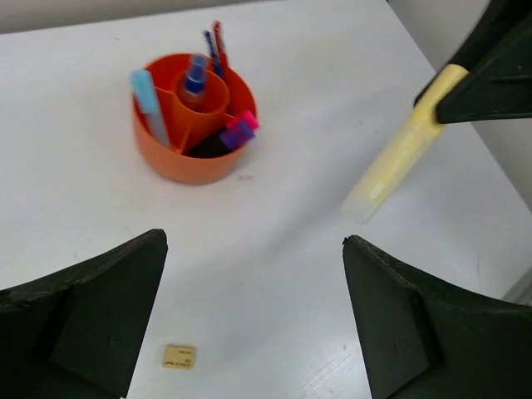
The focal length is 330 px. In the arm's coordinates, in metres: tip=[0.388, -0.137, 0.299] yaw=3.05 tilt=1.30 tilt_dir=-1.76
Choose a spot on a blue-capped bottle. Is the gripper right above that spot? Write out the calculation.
Blue-capped bottle: at (193, 91)
Spot straight below the gripper: (183, 302)
Gap right in the image ≈ -0.025 m (measured parallel to the ground, though from here the point appears right of the landing spot)
Gap up in the image ≈ 0.212 m
Image right, in the arm's axes = (cos(yaw), sin(yaw)) = (cos(3.05), sin(3.05)) = (-0.996, 0.091)
Image up, in the arm's axes = (-sin(yaw), cos(yaw)) = (-0.091, -0.996)
Move = gap right × image right + gap up × image up = -0.025 × (-0.996, 0.091) + 0.212 × (-0.091, -0.996) = (0.006, -0.213) m
Target = tip + move = (0.388, -0.137) + (0.006, -0.213) = (0.394, -0.350) m
Length of the move = √(0.006² + (-0.213)²) = 0.213 m
Lined up (within 0.02 m)? 0.213 ≥ 0.02, so no
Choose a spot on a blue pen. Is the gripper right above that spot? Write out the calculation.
Blue pen: at (141, 79)
Spot straight below the gripper: (183, 302)
Gap right in the image ≈ -0.080 m
Gap up in the image ≈ 0.216 m
Image right, in the arm's axes = (cos(yaw), sin(yaw)) = (cos(3.05), sin(3.05)) = (-0.996, 0.091)
Image up, in the arm's axes = (-sin(yaw), cos(yaw)) = (-0.091, -0.996)
Move = gap right × image right + gap up × image up = -0.080 × (-0.996, 0.091) + 0.216 × (-0.091, -0.996) = (0.060, -0.222) m
Target = tip + move = (0.388, -0.137) + (0.060, -0.222) = (0.448, -0.359) m
Length of the move = √(0.060² + (-0.222)²) = 0.230 m
Lined up (within 0.02 m)? 0.230 ≥ 0.02, so no
